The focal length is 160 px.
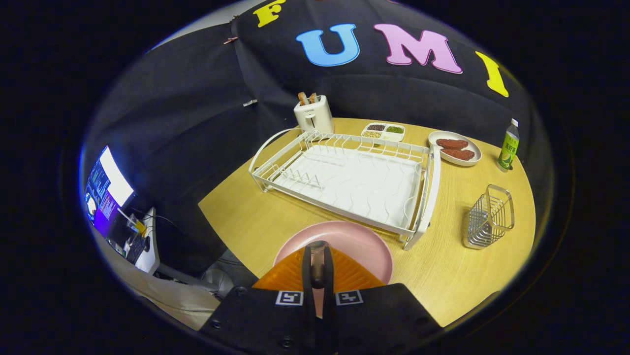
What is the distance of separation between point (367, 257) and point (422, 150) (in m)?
0.294

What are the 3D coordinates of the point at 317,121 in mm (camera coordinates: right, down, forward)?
(-7, -249, 525)

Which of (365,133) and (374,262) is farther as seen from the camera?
(365,133)

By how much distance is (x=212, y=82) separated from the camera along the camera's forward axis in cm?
55.1

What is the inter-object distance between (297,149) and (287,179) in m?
0.176

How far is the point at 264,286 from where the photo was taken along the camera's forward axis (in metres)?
0.074

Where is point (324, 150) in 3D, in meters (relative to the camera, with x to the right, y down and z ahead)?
(0.017, -0.127, 0.525)

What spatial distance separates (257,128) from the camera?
862 mm

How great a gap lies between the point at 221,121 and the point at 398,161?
0.868 m

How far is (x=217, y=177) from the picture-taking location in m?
0.798

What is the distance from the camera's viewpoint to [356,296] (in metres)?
0.061

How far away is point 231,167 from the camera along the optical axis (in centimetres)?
84.0

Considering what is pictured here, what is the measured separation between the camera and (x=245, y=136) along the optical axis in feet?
2.730

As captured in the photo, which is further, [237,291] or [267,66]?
[267,66]

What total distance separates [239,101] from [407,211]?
0.967m

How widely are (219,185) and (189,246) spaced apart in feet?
2.315

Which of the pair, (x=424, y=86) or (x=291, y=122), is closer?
(x=424, y=86)

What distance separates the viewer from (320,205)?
31.8cm

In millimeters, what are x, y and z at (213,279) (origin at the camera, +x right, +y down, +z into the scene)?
(-820, 847, 824)

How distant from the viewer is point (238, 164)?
2.833 feet

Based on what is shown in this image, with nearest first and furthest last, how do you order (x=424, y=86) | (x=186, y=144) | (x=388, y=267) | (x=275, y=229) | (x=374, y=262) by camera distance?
(x=388, y=267), (x=374, y=262), (x=275, y=229), (x=424, y=86), (x=186, y=144)

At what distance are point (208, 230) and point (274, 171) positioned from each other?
76.8 cm

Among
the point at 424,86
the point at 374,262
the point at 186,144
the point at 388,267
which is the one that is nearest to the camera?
the point at 388,267
